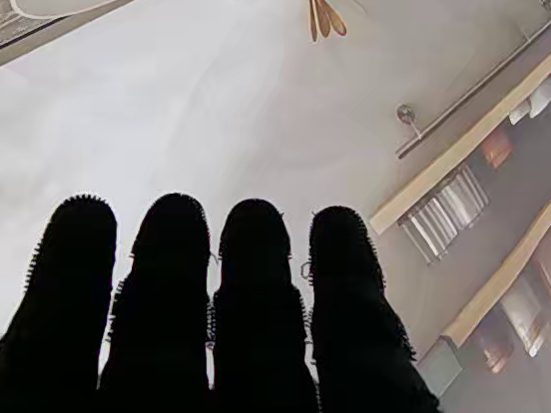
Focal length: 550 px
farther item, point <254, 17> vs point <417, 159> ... point <417, 159>
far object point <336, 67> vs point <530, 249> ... point <530, 249>
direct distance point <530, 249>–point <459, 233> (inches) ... 6.8
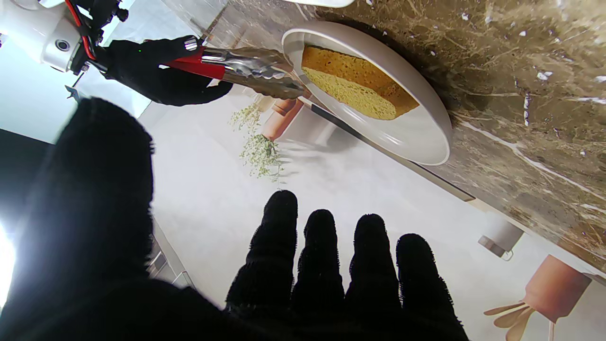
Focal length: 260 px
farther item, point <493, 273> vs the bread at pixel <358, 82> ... point <493, 273>
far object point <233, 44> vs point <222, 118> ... point <222, 118>
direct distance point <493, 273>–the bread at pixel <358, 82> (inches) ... 19.5
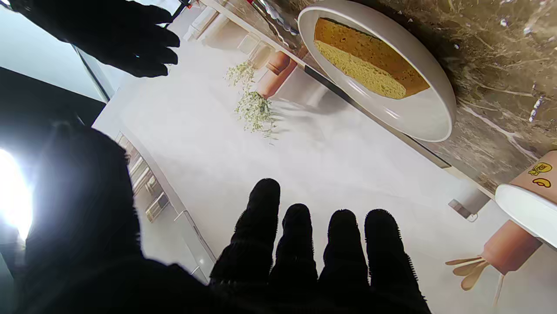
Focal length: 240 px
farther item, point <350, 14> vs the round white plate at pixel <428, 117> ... round white plate at pixel <428, 117>
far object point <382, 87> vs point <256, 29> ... point <256, 29>
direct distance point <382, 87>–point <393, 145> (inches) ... 14.8
